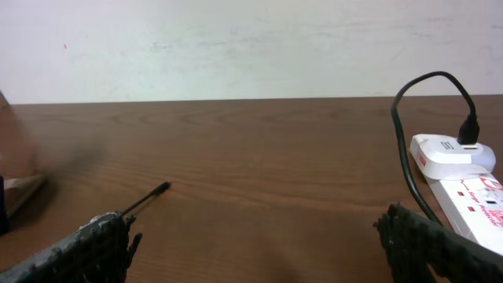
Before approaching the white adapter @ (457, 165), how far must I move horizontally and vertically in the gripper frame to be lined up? right by 237 mm and down by 75 mm
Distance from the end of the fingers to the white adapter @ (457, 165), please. 307 mm
